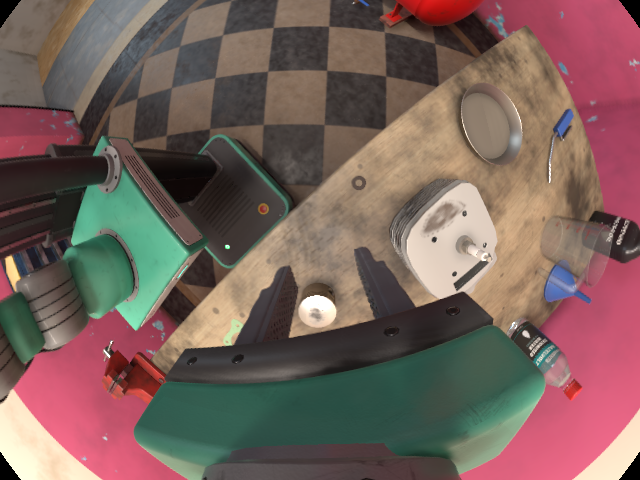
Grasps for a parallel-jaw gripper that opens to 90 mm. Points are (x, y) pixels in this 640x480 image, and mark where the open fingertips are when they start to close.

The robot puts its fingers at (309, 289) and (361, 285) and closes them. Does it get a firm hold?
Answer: No

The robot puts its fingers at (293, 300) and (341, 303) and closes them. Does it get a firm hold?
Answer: Yes

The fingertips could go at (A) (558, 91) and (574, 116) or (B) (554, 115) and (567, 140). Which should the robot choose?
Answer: B

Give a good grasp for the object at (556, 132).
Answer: [[551, 115], [568, 142]]

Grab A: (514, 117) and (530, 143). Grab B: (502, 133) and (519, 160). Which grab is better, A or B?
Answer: B

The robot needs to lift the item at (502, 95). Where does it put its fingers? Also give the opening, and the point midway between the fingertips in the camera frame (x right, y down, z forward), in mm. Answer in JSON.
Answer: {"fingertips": [[495, 83], [499, 114]], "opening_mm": 61, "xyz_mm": [307, -244, 263]}

